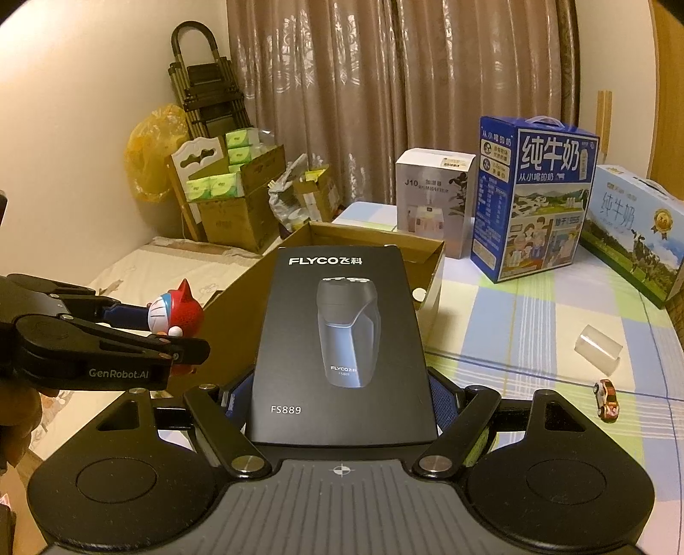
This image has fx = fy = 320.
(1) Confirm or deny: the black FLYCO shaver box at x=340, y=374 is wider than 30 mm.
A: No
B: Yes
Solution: B
